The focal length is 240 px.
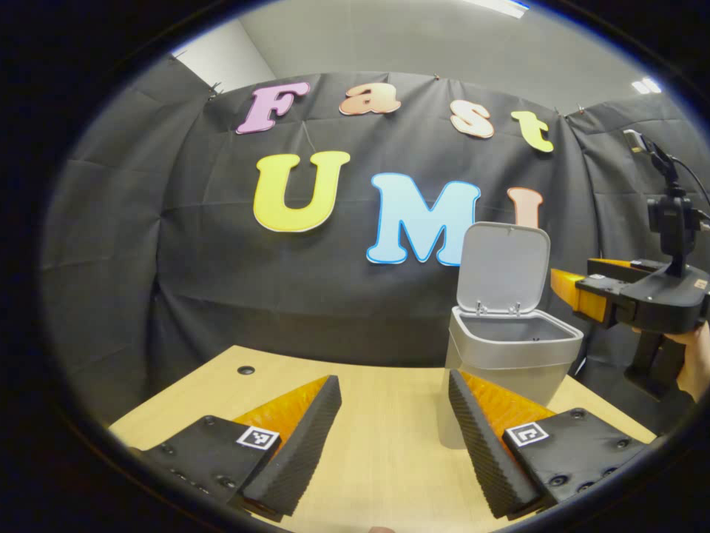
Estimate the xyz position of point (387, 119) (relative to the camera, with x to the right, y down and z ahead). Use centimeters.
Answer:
(9.8, -63.0, 72.7)

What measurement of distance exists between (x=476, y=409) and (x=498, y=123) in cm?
107.5

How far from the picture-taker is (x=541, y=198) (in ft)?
2.102

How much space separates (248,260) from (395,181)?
1.894 ft

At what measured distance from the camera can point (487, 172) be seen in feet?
2.204

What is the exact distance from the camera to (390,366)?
0.730 metres

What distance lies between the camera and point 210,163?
79.7 centimetres

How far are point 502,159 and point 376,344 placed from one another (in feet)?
2.863

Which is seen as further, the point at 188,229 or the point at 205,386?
the point at 188,229

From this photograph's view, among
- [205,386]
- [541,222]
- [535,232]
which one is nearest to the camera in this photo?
[535,232]

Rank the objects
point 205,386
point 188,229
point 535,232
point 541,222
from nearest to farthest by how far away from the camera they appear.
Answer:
point 535,232
point 205,386
point 541,222
point 188,229

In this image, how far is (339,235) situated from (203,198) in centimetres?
62.7

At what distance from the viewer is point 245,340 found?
0.785 metres

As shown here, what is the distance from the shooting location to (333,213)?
73.8cm

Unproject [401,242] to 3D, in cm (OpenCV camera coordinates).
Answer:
(14.1, -8.5, 71.3)

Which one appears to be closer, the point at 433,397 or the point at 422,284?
the point at 433,397

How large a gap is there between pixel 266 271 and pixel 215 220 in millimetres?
326

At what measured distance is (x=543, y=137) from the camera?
2.033 feet

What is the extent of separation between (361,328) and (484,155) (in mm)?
816

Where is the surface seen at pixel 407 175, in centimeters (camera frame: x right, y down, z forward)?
(16.5, -34.4, 71.3)

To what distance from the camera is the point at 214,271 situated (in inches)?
30.82

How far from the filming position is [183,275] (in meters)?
0.801
